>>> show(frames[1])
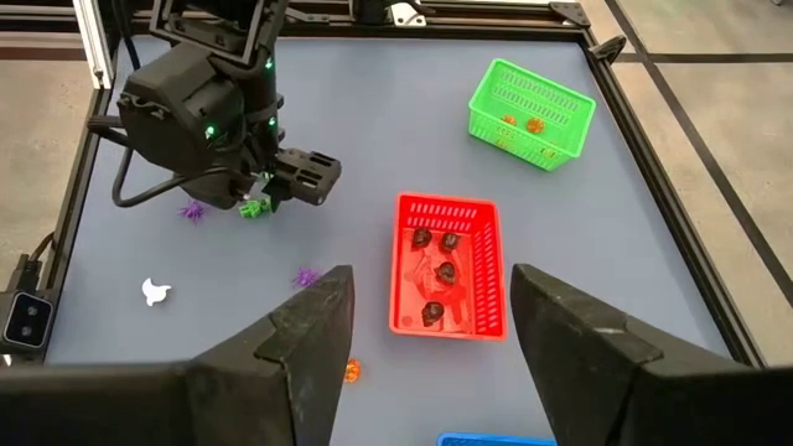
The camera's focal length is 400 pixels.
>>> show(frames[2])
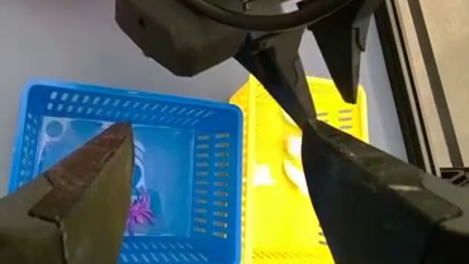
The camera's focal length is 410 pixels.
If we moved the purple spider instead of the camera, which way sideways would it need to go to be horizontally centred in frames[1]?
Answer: right
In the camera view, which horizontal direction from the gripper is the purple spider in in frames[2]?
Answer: left
